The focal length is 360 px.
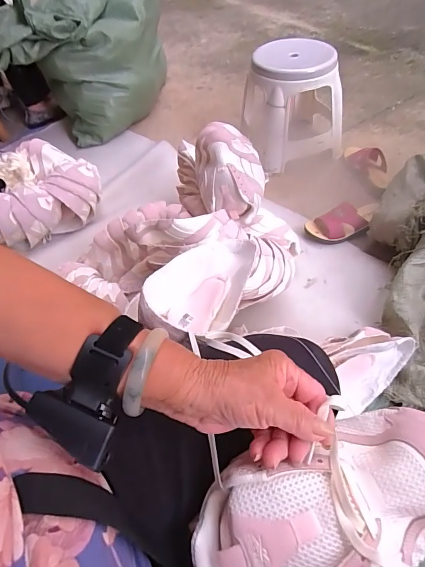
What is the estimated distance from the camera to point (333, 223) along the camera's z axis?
89.8cm

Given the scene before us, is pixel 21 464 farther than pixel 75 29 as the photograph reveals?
No

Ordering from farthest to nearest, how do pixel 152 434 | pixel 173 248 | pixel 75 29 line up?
pixel 75 29
pixel 173 248
pixel 152 434

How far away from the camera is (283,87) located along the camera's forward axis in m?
0.93

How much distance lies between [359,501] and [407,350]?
43.1cm

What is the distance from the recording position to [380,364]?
65.7 centimetres

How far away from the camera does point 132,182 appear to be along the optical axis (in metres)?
1.16

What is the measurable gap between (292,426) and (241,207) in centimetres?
55.2

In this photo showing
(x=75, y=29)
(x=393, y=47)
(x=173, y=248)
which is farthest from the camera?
(x=393, y=47)

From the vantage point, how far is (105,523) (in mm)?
272

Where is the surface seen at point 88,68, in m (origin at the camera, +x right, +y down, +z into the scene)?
(-0.408, -0.709, 1.132)

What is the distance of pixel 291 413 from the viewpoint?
265 millimetres

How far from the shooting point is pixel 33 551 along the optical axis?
0.755 ft

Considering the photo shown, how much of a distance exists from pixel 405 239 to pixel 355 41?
4.662 ft

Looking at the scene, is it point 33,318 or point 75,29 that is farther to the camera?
point 75,29

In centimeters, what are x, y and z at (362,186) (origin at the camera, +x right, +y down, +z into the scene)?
(45.4, -29.5, 104.3)

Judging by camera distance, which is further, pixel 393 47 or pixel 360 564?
pixel 393 47

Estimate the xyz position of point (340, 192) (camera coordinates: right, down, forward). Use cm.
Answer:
(38.5, -27.4, 104.0)

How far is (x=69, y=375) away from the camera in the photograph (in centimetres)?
27.5

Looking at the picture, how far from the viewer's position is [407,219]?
0.76 metres

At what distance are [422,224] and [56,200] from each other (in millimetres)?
912

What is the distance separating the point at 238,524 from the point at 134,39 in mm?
1293

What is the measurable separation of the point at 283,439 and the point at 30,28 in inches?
49.58
